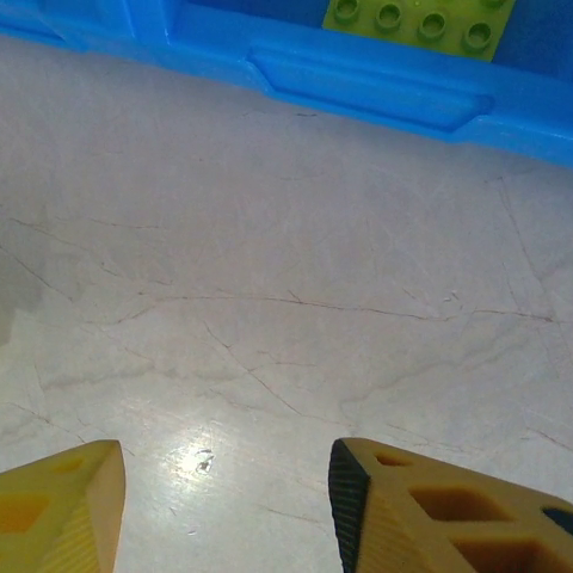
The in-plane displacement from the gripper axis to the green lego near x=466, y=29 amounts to 8.5 cm right and 8.2 cm up.
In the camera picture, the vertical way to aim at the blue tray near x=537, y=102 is up.
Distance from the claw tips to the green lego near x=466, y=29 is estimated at 17.0 cm.
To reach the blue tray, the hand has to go right.
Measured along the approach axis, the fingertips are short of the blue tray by 6.8 cm.
